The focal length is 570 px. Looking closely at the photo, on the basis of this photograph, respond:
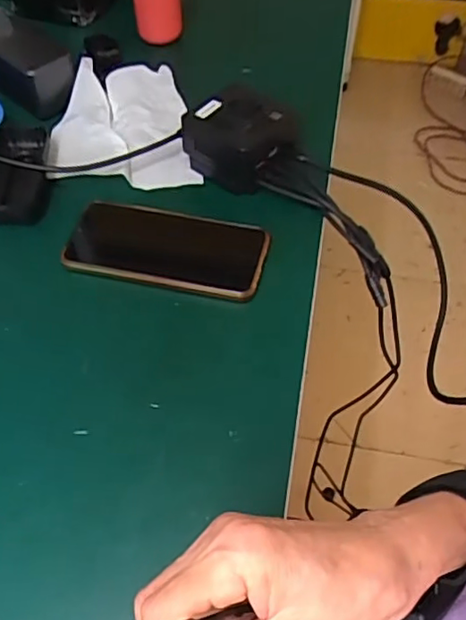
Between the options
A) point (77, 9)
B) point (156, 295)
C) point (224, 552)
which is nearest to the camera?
point (224, 552)

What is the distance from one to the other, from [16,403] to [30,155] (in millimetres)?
278

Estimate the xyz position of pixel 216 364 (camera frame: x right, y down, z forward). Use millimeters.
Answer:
(-13, 42, 425)

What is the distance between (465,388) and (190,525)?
116.4cm

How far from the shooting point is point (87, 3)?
732 mm

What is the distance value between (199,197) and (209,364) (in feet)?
0.641

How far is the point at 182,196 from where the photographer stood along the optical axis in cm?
55.7

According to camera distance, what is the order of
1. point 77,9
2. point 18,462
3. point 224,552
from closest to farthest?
point 224,552, point 18,462, point 77,9

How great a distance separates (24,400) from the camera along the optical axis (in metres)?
0.409

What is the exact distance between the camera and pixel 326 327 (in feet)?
5.055

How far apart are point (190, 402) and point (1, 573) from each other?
0.549ft

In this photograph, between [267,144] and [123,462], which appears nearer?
[123,462]

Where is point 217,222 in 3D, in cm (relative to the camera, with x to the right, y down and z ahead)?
(-1.4, -7.2, 51.6)

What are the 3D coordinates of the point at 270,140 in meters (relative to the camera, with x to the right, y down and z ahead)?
(0.033, -0.147, 0.544)

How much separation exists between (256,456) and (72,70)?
44.7 cm

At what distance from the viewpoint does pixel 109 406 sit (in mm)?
407

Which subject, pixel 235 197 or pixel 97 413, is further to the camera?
pixel 235 197

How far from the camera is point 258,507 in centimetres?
34.9

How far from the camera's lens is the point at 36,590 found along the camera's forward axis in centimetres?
32.5

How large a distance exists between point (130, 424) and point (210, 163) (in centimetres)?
26.3

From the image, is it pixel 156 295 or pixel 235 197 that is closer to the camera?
pixel 156 295

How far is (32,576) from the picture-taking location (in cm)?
33.0

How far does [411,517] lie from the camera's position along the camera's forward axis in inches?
9.82
